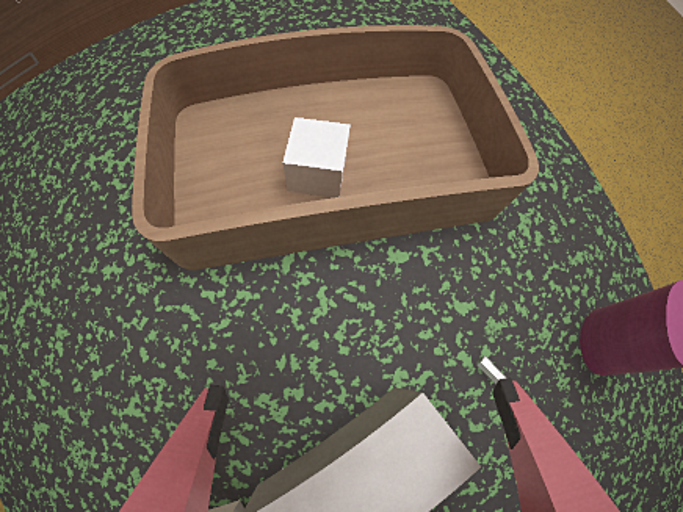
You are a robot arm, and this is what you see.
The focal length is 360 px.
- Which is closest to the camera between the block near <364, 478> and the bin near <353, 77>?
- The block sits closer.
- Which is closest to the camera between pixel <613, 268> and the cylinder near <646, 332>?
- The cylinder near <646, 332> sits closer.
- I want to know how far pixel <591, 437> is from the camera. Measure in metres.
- Pixel <591, 437> sits about 0.19m away.
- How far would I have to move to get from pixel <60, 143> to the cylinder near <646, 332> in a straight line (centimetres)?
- 44cm or so.
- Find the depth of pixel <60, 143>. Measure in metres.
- About 0.23m from the camera.
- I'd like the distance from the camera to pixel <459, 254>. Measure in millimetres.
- Close to 224mm.
